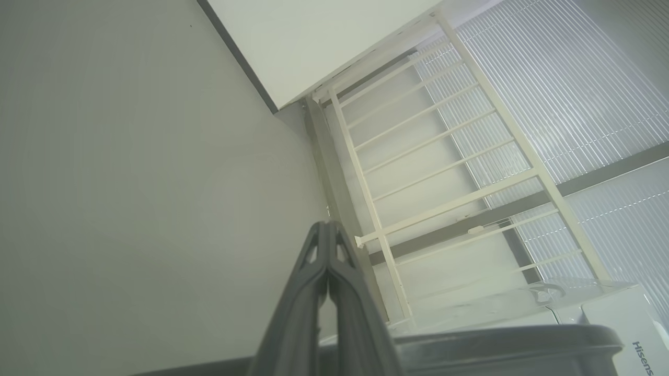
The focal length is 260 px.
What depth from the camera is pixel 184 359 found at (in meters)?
0.48

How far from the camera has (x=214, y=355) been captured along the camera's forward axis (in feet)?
1.74
